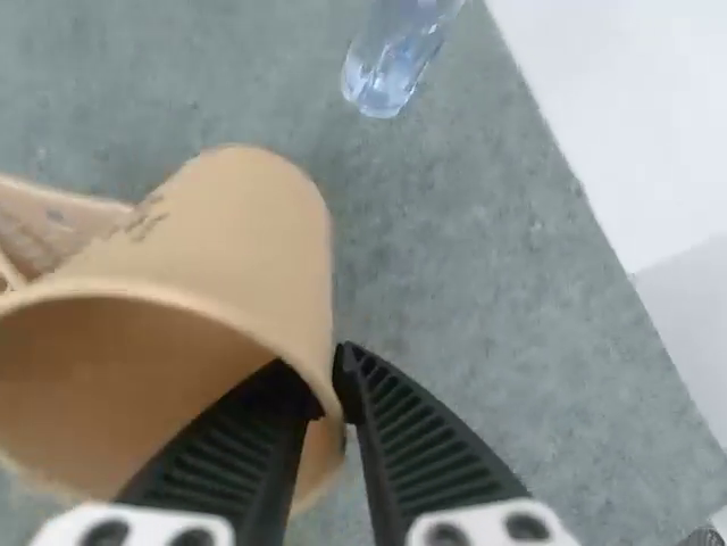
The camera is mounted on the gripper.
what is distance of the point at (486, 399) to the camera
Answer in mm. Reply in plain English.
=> From the viewpoint of this photo, the point at (486, 399) is 388 mm away.
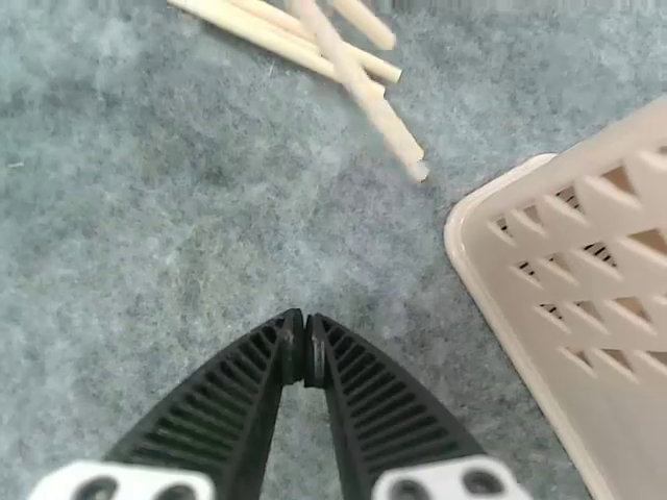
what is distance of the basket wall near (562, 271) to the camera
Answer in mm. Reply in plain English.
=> From the viewpoint of this photo, the basket wall near (562, 271) is 131 mm away.
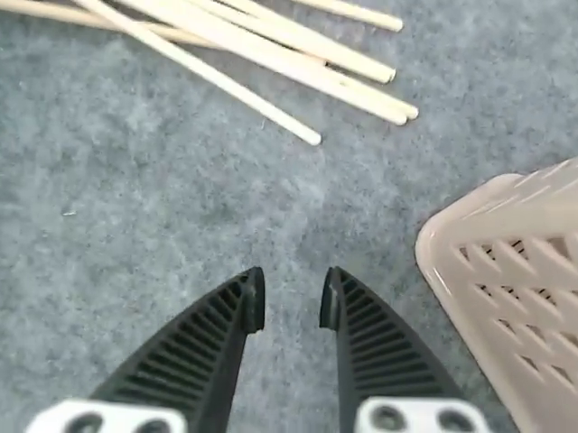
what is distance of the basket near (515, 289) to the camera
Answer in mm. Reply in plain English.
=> From the viewpoint of this photo, the basket near (515, 289) is 136 mm away.
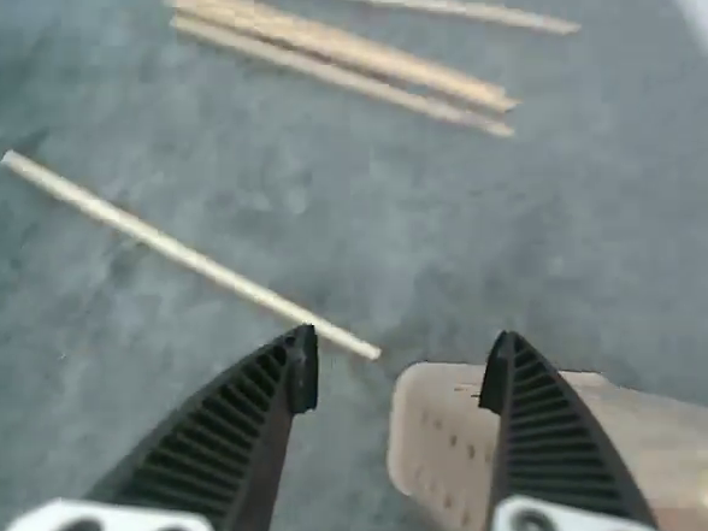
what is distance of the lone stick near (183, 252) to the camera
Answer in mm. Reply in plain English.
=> From the viewpoint of this photo, the lone stick near (183, 252) is 265 mm away.
